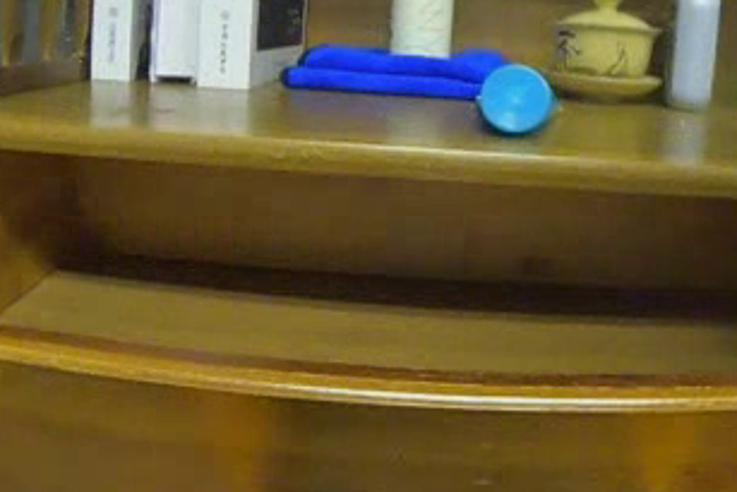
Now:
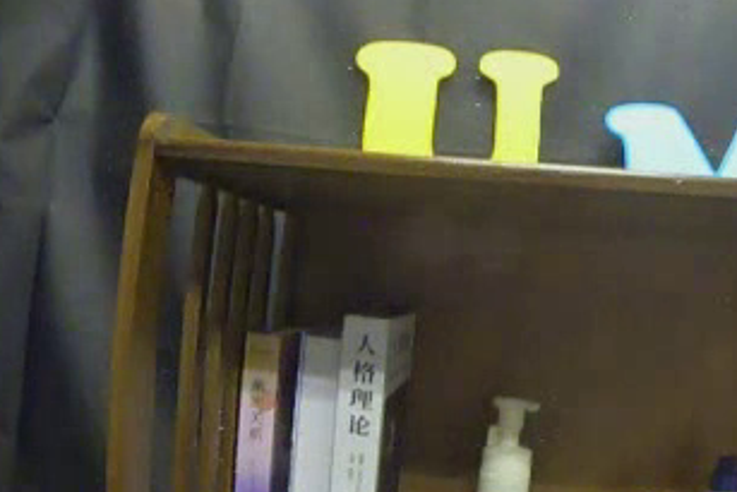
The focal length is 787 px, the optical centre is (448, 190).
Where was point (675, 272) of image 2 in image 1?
out of view
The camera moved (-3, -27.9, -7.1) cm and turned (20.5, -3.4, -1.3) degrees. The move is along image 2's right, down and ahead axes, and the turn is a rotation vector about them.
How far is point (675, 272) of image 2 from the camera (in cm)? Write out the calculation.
Same point in image 1: out of view, so can't triangulate
Depth by eye ≈ 75.2 cm
